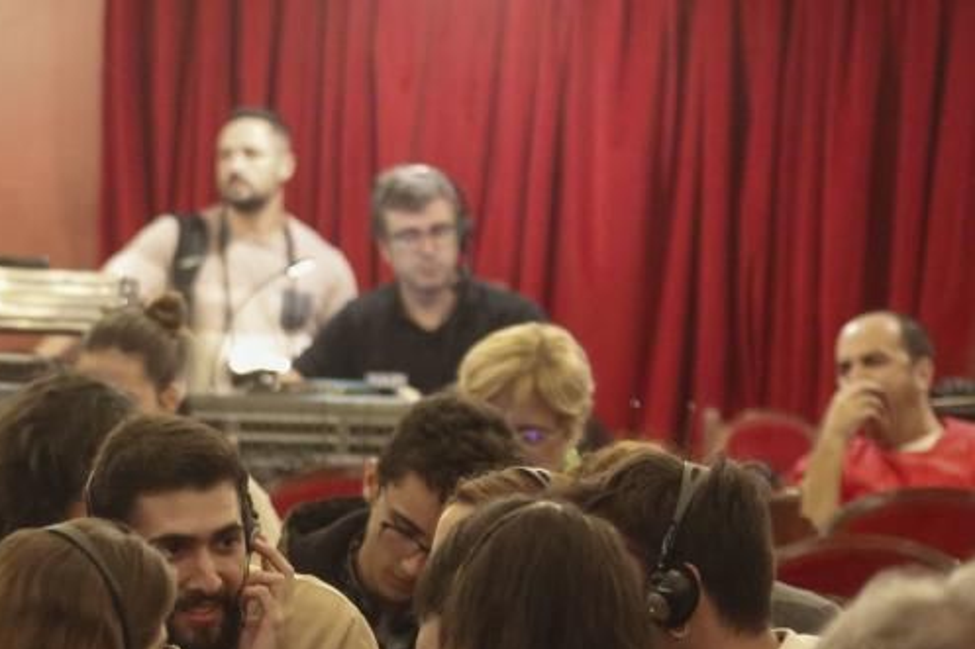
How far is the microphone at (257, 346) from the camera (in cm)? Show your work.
Edges: (299, 259), (262, 376)
Real size across the view: about 33.8 cm
Size in the image = sqrt((299 - 262)^2 + (376 - 259)^2) = 123 px
Focal length: about 4950 px
Distance = focal length * real size / size in the image = 4950 * 33.8 / 123 = 1360.2 cm
